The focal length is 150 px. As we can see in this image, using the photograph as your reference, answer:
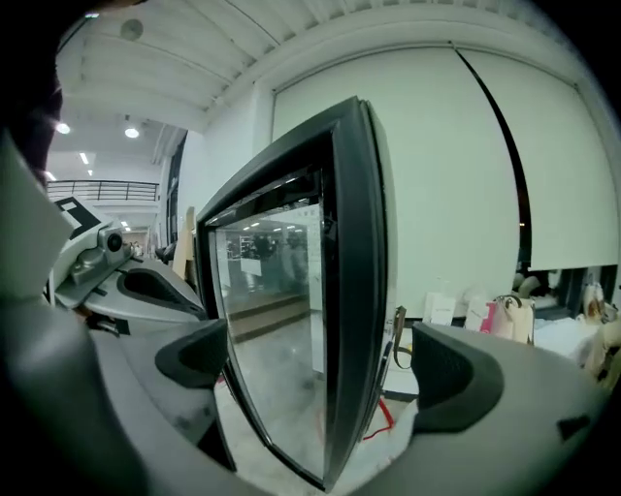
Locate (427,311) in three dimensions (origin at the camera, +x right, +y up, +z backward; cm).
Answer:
(66.7, -36.5, -70.2)

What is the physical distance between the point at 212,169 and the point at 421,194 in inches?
79.11

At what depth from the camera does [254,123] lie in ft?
3.277

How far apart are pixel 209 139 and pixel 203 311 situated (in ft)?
8.174

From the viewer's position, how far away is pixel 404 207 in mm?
764

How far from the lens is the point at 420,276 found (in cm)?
76.0

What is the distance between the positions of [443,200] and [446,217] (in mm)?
102

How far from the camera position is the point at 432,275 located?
72.6 cm

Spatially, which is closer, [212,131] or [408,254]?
[408,254]

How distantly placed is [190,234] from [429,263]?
2528 millimetres

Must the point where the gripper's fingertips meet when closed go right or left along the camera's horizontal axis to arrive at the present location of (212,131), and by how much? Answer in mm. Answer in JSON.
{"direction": "left", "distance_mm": 1397}

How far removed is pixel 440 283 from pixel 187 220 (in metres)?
2.696

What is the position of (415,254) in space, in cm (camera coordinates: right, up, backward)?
(59.6, -2.7, -76.2)

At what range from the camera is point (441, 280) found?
27.50 inches

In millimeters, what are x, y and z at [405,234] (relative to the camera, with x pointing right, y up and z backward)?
(539, 88, -789)

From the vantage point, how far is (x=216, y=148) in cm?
134.1

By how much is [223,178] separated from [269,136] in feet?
2.006

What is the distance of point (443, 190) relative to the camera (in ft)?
2.104

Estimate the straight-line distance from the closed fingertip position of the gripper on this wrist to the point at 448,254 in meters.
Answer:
0.967

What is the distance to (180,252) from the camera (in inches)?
65.72

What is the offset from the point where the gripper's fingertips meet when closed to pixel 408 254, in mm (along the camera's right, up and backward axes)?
(565, 26, -681)

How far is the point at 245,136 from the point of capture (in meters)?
1.067

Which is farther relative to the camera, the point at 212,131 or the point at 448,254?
the point at 212,131
